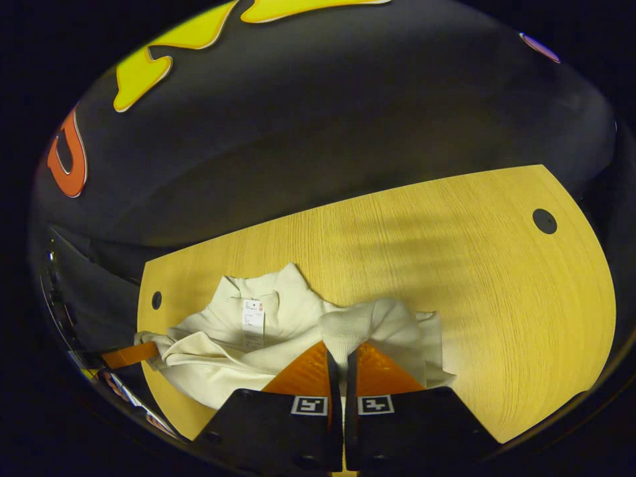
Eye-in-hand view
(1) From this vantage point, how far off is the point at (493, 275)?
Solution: 22.4 centimeters
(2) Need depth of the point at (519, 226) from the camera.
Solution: 23.9 centimeters
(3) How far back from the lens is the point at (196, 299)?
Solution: 39.0 centimeters
